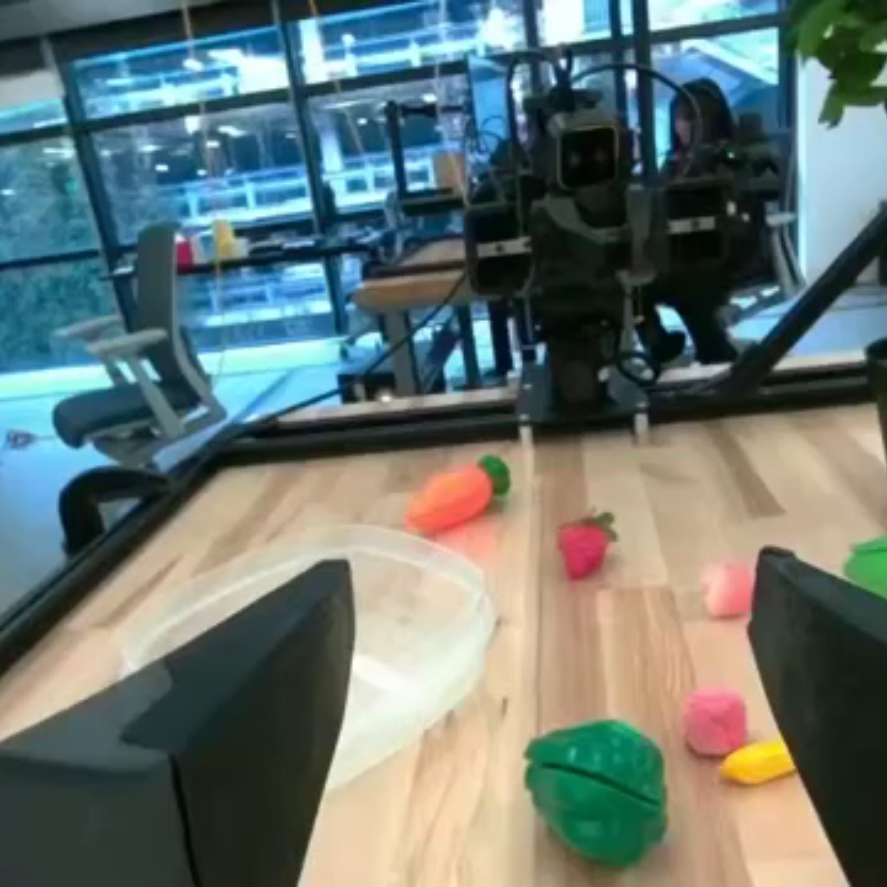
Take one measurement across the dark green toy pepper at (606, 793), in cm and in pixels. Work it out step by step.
Physical size ≈ 4.9 cm
Opposite edges: (532, 800), (664, 789)
Size in the image = √((664 − 532)² + (800 − 789)²) = 132 px
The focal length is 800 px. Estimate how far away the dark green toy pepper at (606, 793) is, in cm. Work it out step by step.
Depth = focal length × physical size ÷ size in the image = 800 × 4.9 ÷ 132 = 29.7 cm
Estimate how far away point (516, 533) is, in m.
0.569
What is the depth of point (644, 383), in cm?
78.2
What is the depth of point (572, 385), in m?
0.763
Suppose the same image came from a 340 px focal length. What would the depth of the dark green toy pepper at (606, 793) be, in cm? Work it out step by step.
Depth = focal length × physical size ÷ size in the image = 340 × 4.9 ÷ 132 = 12.6 cm
